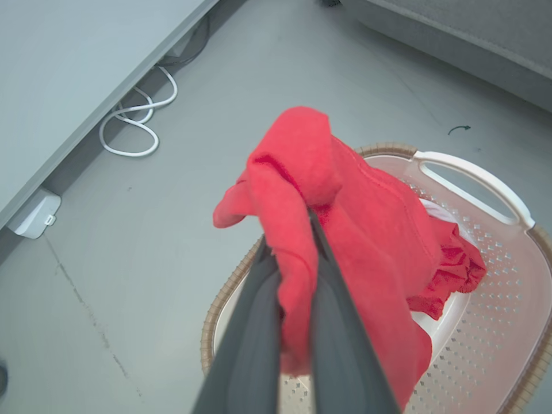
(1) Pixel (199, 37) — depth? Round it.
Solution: 62cm
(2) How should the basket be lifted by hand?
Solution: By its handles, keeping it level.
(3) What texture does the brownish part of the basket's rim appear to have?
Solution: The brownish part of the rim has a woven, rope-like texture.
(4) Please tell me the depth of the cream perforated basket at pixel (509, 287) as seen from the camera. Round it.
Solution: 26cm
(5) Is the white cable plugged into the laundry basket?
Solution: No, the white cable lies on the floor away from the basket.
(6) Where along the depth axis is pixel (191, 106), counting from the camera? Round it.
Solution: 57cm
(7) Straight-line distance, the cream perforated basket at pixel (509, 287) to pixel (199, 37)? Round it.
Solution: 71cm
